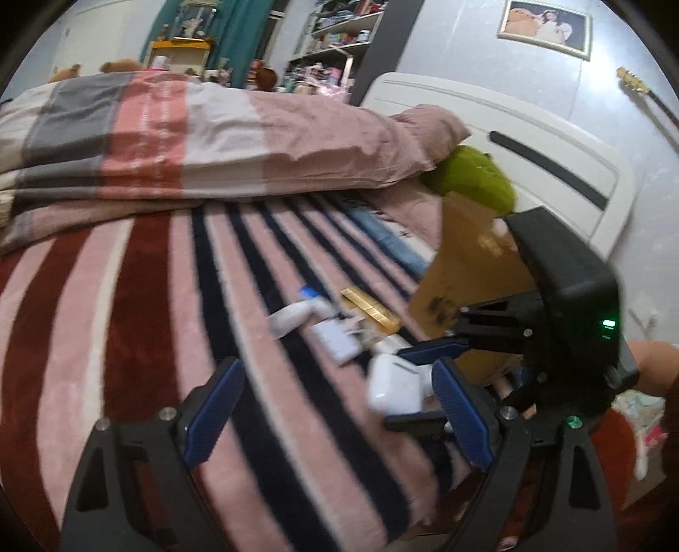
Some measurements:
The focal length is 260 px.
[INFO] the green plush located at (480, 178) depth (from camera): 672 mm.
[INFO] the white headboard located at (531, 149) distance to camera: 644 mm.
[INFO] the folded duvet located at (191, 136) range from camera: 368 mm.
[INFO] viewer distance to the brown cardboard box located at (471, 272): 257 mm.
